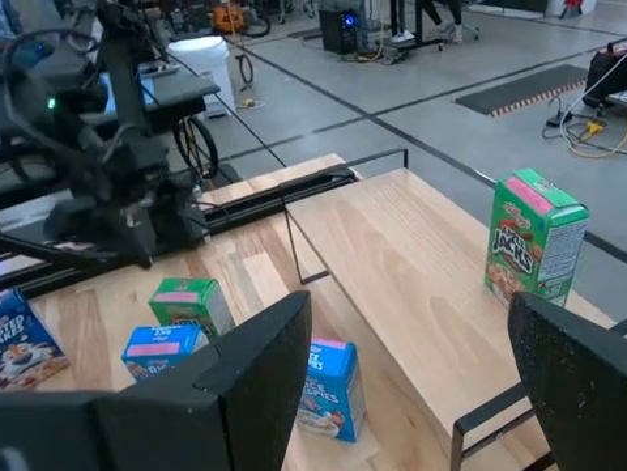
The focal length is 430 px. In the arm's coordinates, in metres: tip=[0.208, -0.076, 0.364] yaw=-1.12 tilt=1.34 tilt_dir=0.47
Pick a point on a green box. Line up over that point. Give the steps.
Green box: at (187, 301)
Spot straight below the gripper: below the image
Gap right in the image: about -0.254 m
Gap up in the image: about 0.286 m
Image right, in the arm's axes = (cos(yaw), sin(yaw)) = (cos(-1.12), sin(-1.12)) = (0.436, -0.900)
Image up, in the arm's axes = (-sin(yaw), cos(yaw)) = (0.900, 0.436)
Move = gap right * image right + gap up * image up = -0.254 * (0.436, -0.900) + 0.286 * (0.900, 0.436) = (0.147, 0.353) m
Goal = tip + move = (0.208, -0.076) + (0.147, 0.353) = (0.355, 0.277) m
Distance to move = sqrt(0.147^2 + 0.353^2) = 0.382 m
Lined up to begin with (within 0.02 m)? 0.382 >= 0.02, so no
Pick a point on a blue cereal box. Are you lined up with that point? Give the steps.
Blue cereal box: at (332, 406)
Spot straight below the gripper: below the image
Gap right in the image: about -0.083 m
Gap up in the image: about 0.180 m
Image right, in the arm's axes = (cos(yaw), sin(yaw)) = (cos(-1.12), sin(-1.12)) = (0.436, -0.900)
Image up, in the arm's axes = (-sin(yaw), cos(yaw)) = (0.900, 0.436)
Move = gap right * image right + gap up * image up = -0.083 * (0.436, -0.900) + 0.180 * (0.900, 0.436) = (0.126, 0.153) m
Goal = tip + move = (0.208, -0.076) + (0.126, 0.153) = (0.334, 0.077) m
Distance to move = sqrt(0.126^2 + 0.153^2) = 0.198 m
Lined up (within 0.02 m)? 0.198 >= 0.02, so no
